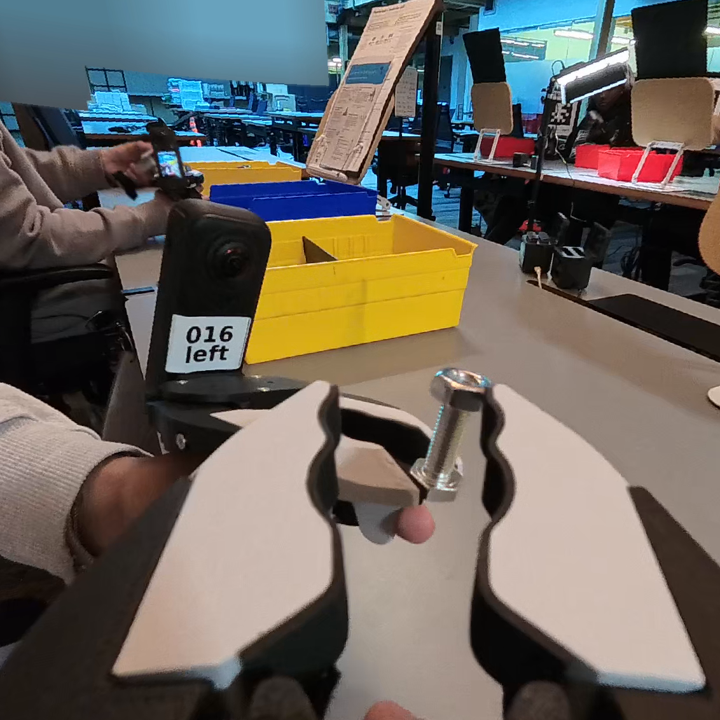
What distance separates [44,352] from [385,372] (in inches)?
31.82

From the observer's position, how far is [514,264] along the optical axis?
37.31 inches

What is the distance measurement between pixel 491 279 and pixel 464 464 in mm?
531

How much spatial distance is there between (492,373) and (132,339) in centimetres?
42.2

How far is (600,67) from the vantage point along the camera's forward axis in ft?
6.995

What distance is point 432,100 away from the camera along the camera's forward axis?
69.52 inches

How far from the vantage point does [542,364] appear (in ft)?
1.823

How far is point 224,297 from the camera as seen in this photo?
0.266 meters

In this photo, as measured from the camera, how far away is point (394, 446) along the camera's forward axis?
0.201m

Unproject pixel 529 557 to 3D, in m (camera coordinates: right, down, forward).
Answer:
(0.026, 0.031, 0.074)

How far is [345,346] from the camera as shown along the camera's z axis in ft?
1.971

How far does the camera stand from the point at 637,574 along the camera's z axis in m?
0.070

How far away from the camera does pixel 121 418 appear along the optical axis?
0.496m

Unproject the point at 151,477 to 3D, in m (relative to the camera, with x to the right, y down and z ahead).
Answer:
(-0.100, 0.059, 0.256)

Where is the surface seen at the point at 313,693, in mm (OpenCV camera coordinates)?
(-22, 159, 230)
